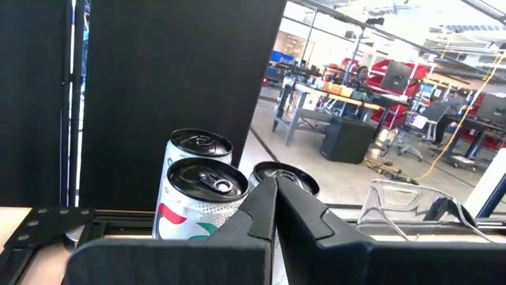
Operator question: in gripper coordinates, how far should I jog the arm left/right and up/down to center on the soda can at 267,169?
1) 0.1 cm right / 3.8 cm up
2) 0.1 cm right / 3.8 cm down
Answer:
2
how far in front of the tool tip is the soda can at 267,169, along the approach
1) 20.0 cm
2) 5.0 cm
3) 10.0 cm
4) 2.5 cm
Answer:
3
